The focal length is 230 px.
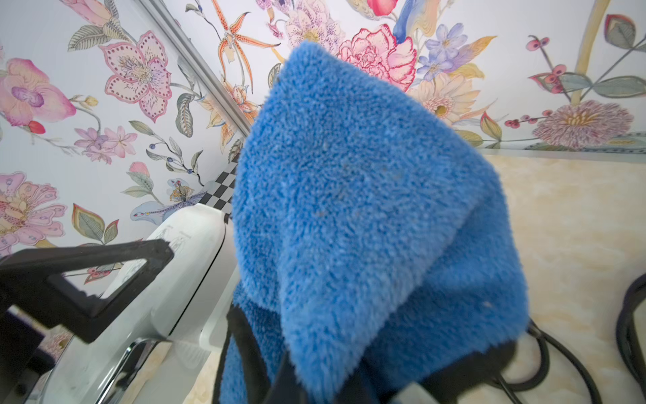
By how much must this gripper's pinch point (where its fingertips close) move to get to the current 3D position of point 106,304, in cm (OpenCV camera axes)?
(-13.6, 1.6, 5.1)

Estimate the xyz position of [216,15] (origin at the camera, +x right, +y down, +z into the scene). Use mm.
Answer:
(-202, -340, 463)

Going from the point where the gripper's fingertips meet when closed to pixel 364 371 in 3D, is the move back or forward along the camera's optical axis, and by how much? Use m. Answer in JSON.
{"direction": "back", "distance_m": 0.031}

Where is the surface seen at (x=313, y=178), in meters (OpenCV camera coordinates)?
(-0.001, -0.004, 0.064)

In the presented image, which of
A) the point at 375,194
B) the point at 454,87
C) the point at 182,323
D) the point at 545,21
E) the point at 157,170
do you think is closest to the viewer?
the point at 375,194

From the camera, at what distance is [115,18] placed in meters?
0.460

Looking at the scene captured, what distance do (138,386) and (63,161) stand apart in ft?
1.587

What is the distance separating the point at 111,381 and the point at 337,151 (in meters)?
0.219

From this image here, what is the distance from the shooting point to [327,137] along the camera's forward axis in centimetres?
6.5

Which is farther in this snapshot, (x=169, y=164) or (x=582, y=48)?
(x=169, y=164)

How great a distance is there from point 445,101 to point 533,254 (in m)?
0.242

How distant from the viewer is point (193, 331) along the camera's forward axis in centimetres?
18.8

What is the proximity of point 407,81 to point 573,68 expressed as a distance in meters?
0.196

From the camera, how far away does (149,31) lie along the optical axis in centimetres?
50.6

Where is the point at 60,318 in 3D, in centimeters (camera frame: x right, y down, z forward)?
(-15.0, 6.9, 13.3)

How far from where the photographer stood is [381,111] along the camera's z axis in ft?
0.218

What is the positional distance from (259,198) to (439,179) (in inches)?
2.04

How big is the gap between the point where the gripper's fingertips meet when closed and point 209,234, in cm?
14.5

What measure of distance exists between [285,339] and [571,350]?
1.112ft

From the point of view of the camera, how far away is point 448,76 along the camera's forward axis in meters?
0.346

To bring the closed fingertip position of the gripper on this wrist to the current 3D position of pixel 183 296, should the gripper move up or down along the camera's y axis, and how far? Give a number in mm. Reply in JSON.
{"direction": "down", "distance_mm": 26}

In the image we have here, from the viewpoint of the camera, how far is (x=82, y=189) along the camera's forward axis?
18.18 inches

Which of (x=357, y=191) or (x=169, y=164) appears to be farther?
(x=169, y=164)

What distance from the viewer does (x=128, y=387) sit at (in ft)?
0.536

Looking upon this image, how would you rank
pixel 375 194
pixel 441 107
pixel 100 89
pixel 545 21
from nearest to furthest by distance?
1. pixel 375 194
2. pixel 545 21
3. pixel 441 107
4. pixel 100 89

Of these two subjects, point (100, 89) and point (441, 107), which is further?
point (100, 89)

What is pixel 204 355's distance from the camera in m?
0.210
